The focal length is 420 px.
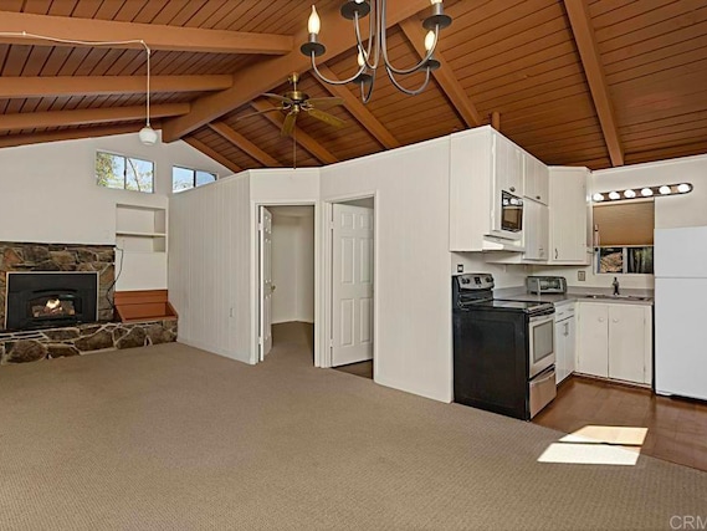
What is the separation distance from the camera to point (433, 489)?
8.05 feet

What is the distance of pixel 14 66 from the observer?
3.86m

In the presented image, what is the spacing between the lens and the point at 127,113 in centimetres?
566

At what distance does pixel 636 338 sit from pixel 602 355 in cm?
39

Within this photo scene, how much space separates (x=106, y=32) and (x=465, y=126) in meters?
3.96

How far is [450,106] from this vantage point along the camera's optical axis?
5.12 m

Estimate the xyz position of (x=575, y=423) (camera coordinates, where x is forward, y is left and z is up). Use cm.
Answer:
(357, -183, -130)

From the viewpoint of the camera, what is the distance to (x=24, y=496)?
2.27m

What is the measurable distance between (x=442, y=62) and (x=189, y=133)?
15.5ft

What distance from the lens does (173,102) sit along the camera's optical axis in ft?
20.3

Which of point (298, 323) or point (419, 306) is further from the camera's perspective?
point (298, 323)

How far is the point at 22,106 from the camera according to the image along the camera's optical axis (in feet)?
15.9

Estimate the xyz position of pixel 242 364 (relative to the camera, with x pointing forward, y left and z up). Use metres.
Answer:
(5.31, 1.41, -1.26)

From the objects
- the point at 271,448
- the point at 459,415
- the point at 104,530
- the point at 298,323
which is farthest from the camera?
the point at 298,323

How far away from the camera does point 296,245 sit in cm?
918

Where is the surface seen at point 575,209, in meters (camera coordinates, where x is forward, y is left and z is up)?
(5.26, -2.70, 0.68)

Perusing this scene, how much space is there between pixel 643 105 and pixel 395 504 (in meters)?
4.42

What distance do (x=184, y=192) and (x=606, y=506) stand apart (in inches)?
258

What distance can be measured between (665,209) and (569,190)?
1040 mm

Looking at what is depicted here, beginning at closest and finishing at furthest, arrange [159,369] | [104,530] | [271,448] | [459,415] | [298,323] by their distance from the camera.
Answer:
1. [104,530]
2. [271,448]
3. [459,415]
4. [159,369]
5. [298,323]

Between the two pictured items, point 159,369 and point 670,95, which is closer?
point 670,95

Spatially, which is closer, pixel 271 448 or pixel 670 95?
pixel 271 448

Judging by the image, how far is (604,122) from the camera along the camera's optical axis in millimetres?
4560
